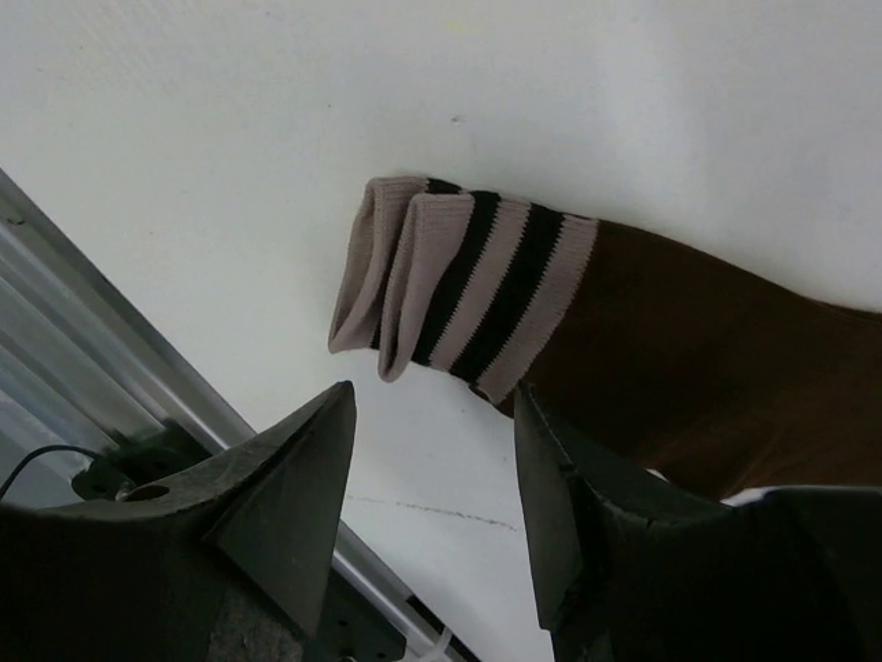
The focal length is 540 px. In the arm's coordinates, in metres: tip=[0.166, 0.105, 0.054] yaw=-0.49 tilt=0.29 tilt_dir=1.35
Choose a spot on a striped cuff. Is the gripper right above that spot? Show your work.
Striped cuff: pixel (478, 276)
Going straight down, the gripper lands at: (446, 318)
Gap right in the picture: about 0.011 m
Gap up in the picture: about 0.016 m
Picture right, in the arm's axes = (cos(yaw), sin(yaw)) = (cos(-0.49), sin(-0.49)) = (0.882, -0.471)
Picture up, in the arm's axes = (-sin(yaw), cos(yaw)) = (0.471, 0.882)
Move = gap right * picture right + gap up * picture up = 0.011 * (0.882, -0.471) + 0.016 * (0.471, 0.882) = (0.017, 0.009) m
New position = tip + move = (0.166, 0.105) + (0.017, 0.009) = (0.183, 0.114) m
Distance to move = sqrt(0.017^2 + 0.009^2) = 0.019 m
Lined up (within 0.02 m)? 0.019 < 0.02, so yes
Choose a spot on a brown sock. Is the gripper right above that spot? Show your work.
Brown sock: pixel (724, 379)
Going straight down, the gripper lands at: (446, 318)
Gap right in the picture: about 0.093 m
Gap up in the picture: about -0.016 m
Picture right, in the arm's axes = (cos(yaw), sin(yaw)) = (cos(-0.49), sin(-0.49)) = (0.882, -0.471)
Picture up, in the arm's axes = (-sin(yaw), cos(yaw)) = (0.471, 0.882)
Move = gap right * picture right + gap up * picture up = 0.093 * (0.882, -0.471) + (-0.016) * (0.471, 0.882) = (0.074, -0.058) m
New position = tip + move = (0.166, 0.105) + (0.074, -0.058) = (0.240, 0.047) m
Distance to move = sqrt(0.074^2 + (-0.058)^2) = 0.094 m
Lined up (within 0.02 m)? 0.094 >= 0.02, so no
